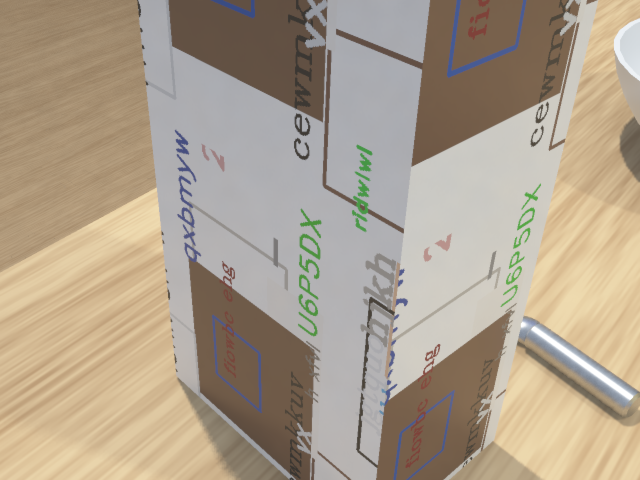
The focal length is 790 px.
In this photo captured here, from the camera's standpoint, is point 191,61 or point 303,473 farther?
point 303,473

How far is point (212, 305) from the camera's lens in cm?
24.4

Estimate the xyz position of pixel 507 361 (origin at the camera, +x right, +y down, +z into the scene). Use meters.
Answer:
(0.058, 0.038, 0.243)

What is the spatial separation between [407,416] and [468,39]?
10.3 cm

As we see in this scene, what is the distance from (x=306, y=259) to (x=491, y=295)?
5.3 cm

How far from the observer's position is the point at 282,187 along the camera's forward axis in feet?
0.630

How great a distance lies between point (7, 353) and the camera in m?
0.296

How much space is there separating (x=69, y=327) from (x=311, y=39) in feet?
0.623

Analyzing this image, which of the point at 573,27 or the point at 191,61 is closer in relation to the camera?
the point at 573,27

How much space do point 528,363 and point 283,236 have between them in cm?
14.2

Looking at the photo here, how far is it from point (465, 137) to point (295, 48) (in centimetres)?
4.1

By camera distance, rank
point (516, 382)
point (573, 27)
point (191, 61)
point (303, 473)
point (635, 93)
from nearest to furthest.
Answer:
1. point (573, 27)
2. point (191, 61)
3. point (303, 473)
4. point (516, 382)
5. point (635, 93)

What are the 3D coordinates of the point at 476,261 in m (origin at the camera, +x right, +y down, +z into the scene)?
(0.039, 0.005, 0.197)

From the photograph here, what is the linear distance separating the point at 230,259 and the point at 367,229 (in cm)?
6.3

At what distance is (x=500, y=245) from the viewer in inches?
7.97

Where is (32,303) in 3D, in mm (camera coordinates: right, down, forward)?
(-117, 26, 320)

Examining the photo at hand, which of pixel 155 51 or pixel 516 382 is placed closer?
pixel 155 51

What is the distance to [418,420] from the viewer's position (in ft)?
0.707

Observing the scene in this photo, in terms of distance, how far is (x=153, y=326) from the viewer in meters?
0.311

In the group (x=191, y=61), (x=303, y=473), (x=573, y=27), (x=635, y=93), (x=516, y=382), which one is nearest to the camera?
(x=573, y=27)

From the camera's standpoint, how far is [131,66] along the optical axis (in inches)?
95.27

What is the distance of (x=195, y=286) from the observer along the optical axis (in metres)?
0.248

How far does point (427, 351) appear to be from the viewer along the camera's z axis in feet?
0.656
